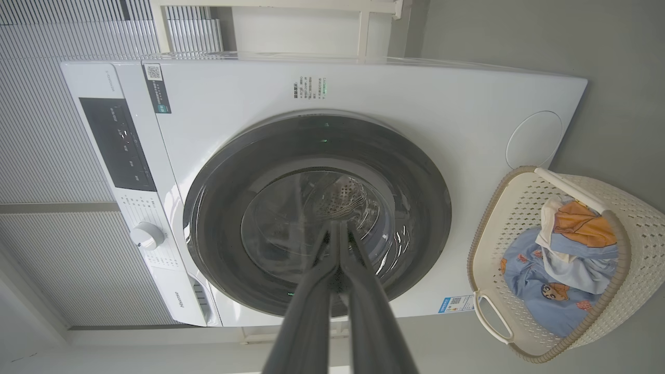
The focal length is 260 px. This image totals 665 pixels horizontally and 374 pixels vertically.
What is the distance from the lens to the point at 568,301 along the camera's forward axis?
1.353ft

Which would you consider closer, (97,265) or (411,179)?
(411,179)

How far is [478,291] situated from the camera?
53.7cm

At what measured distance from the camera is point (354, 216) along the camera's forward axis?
553 millimetres

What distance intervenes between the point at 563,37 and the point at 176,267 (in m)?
0.90

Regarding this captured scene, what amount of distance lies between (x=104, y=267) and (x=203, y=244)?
1920mm

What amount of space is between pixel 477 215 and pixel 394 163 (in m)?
0.25

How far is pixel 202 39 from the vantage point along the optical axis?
113.4 cm

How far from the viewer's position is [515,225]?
0.51 metres

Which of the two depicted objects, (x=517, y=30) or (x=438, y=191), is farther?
(x=517, y=30)

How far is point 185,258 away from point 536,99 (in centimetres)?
71.5

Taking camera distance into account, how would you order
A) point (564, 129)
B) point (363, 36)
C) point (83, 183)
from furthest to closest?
point (83, 183) > point (363, 36) > point (564, 129)

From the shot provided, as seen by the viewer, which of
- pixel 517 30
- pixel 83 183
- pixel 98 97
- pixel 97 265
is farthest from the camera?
pixel 97 265

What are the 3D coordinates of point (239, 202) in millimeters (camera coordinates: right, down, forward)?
(-156, -8, 434)

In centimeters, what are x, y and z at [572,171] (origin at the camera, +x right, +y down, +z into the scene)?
(44.9, -6.8, 45.8)

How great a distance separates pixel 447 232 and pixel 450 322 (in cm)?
57.3

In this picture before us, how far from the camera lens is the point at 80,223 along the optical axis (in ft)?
5.15

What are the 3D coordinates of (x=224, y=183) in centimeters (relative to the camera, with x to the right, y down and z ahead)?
(-16.4, -3.8, 39.4)

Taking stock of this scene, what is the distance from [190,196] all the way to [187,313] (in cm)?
39.0

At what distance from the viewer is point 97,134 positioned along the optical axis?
0.40 metres

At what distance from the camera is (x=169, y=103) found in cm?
37.1

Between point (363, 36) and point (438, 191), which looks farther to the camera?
point (363, 36)

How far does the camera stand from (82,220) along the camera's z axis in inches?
61.63
